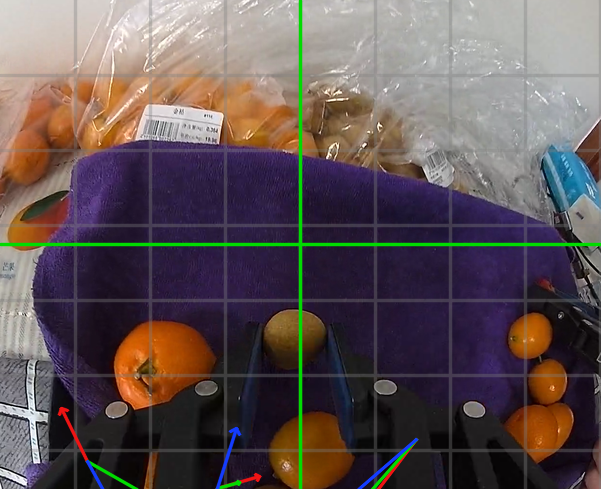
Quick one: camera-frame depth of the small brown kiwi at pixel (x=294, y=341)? Maybe 11.2 cm.
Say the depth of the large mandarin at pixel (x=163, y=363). Looks like 8.5 cm.
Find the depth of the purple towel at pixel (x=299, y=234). 16.0 cm.
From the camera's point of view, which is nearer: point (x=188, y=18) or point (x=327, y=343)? Point (x=327, y=343) is in front.
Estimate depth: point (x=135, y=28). Its depth is about 13.6 cm.
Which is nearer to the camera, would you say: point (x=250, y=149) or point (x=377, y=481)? That would be point (x=377, y=481).
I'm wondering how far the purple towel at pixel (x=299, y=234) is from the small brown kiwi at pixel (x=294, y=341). About 6.5 cm, straight-line.
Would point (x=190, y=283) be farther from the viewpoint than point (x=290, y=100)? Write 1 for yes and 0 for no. 0
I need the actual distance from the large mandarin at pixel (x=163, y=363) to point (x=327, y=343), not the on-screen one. approx 6.3 cm
